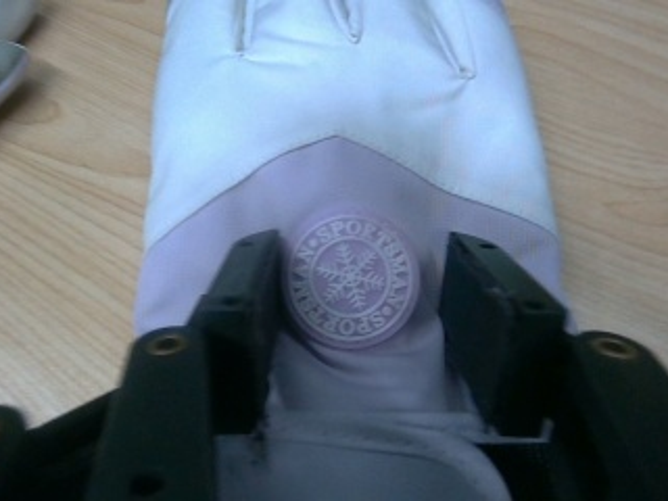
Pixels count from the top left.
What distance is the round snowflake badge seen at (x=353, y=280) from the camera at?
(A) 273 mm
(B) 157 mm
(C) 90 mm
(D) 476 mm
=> C
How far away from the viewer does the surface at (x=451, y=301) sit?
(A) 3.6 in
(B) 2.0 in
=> A
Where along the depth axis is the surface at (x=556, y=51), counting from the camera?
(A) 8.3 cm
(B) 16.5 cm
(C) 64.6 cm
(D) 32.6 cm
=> B
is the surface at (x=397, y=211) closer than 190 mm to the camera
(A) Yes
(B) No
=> A
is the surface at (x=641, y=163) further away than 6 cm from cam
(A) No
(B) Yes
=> B
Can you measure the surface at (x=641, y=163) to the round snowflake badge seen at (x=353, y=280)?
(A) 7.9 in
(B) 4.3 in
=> B
